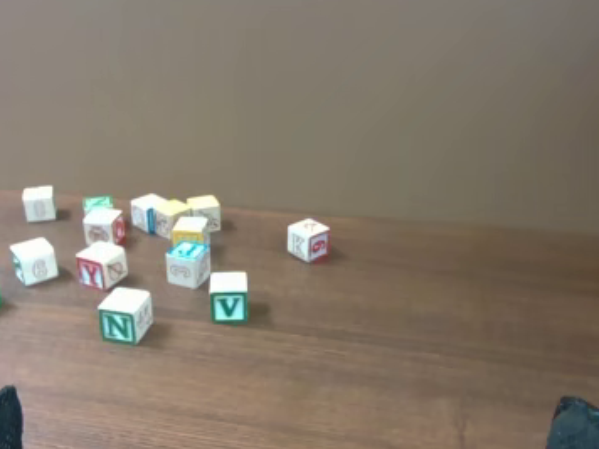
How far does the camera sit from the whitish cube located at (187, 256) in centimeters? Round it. 48
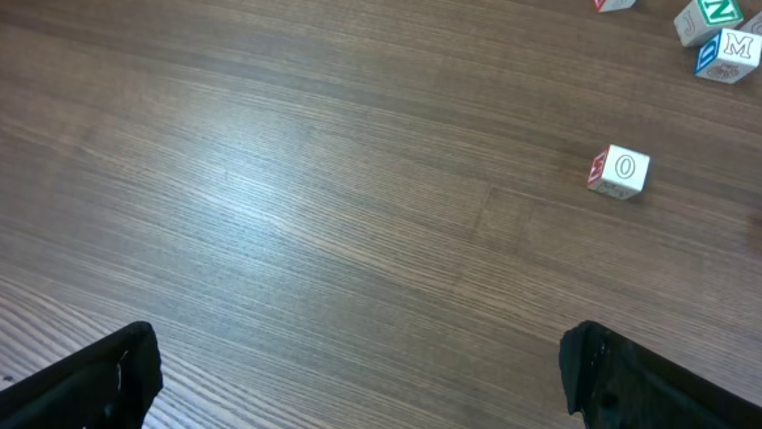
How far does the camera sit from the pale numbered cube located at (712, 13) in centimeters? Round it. 36
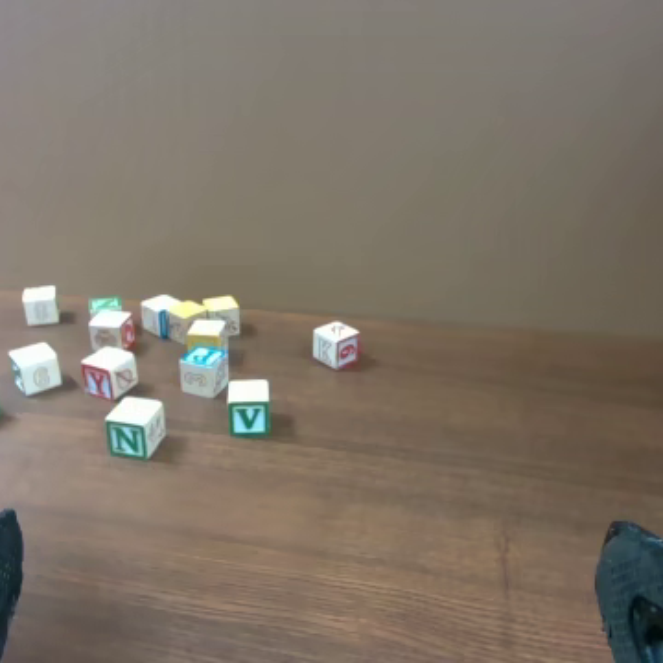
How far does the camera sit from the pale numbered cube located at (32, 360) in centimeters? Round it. 48
